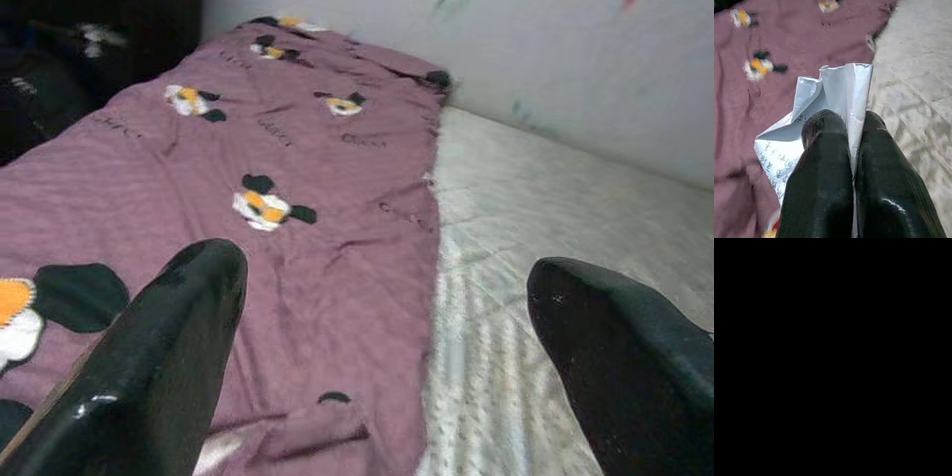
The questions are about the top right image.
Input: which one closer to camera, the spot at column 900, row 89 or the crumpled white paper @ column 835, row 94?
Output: the crumpled white paper @ column 835, row 94
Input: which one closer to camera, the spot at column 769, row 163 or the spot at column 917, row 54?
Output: the spot at column 769, row 163
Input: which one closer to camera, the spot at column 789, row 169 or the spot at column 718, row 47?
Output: the spot at column 789, row 169
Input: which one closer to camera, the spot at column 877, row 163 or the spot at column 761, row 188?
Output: the spot at column 877, row 163
